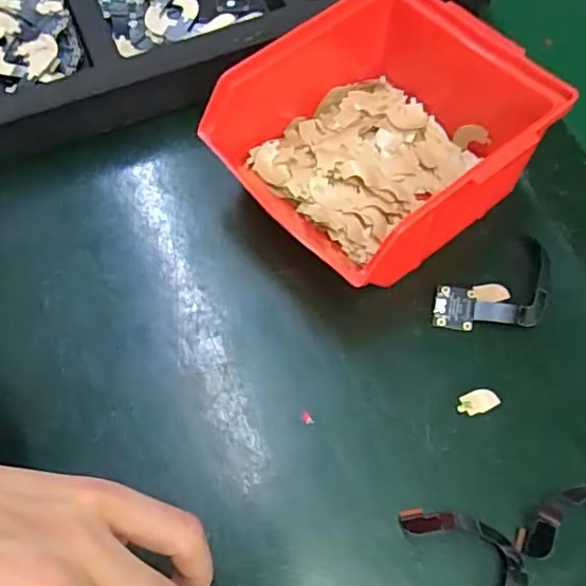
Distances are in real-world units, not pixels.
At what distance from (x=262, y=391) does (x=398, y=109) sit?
0.587 feet

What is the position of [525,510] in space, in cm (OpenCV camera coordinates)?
(9.8, 9.2, 25.2)

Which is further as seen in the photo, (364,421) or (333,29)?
(333,29)

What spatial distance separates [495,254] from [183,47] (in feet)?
0.671

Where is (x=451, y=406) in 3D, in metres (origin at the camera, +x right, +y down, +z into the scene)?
(0.072, 0.053, 0.274)

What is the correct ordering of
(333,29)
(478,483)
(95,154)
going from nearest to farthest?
(478,483)
(333,29)
(95,154)

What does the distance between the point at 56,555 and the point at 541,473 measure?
201mm

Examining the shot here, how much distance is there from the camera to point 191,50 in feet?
1.106

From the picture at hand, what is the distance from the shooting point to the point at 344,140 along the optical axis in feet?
1.087

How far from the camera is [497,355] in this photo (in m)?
0.285

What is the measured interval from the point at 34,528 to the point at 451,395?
18.7 cm

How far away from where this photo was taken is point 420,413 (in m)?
0.272

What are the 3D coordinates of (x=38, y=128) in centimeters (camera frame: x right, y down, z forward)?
(-13.9, -8.9, 32.0)

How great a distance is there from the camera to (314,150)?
12.98 inches

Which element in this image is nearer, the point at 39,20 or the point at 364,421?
the point at 364,421

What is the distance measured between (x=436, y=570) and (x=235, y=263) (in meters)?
0.172

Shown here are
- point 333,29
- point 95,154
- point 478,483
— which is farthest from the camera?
point 95,154

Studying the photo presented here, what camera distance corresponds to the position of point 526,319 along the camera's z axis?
11.49 inches

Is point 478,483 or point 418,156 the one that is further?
point 418,156

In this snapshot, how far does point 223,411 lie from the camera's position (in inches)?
10.62

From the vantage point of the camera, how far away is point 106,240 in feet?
1.036

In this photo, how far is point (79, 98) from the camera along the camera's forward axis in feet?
1.062

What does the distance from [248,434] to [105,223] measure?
0.467 feet
